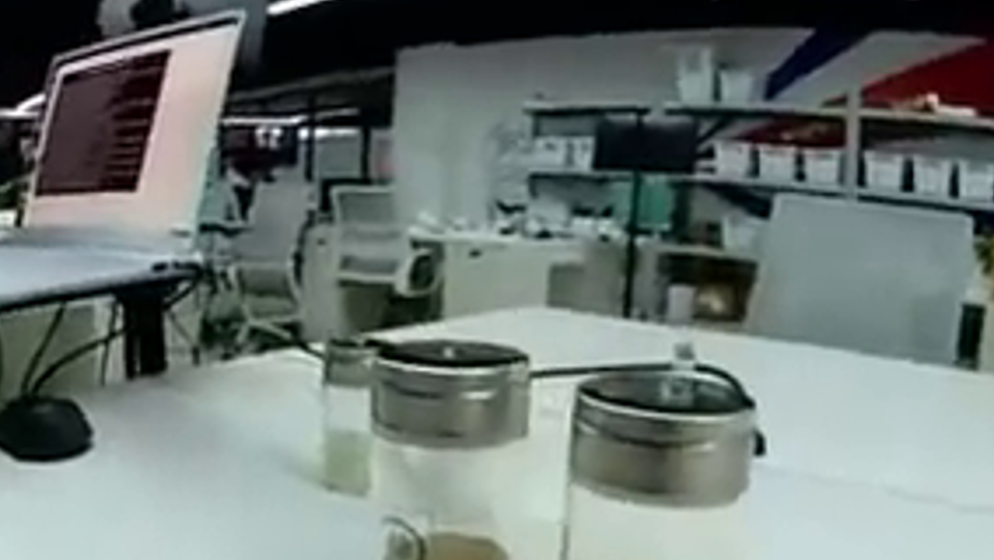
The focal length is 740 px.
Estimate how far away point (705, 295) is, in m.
5.28
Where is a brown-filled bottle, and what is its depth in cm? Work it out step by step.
Position in the image: (446, 516)
Edge pixels: (379, 514), (505, 514)
Size in the image = 505 - 379 = 126 px
Real size ≈ 4.3 cm
Distance from the camera = focal length * real size / size in the image = 740 * 4.3 / 126 = 25.3 cm
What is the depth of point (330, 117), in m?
5.70
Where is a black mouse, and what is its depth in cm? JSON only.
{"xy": [40, 428], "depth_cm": 44.3}
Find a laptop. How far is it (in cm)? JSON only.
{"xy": [96, 169], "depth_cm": 68.9}
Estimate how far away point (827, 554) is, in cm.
37.1
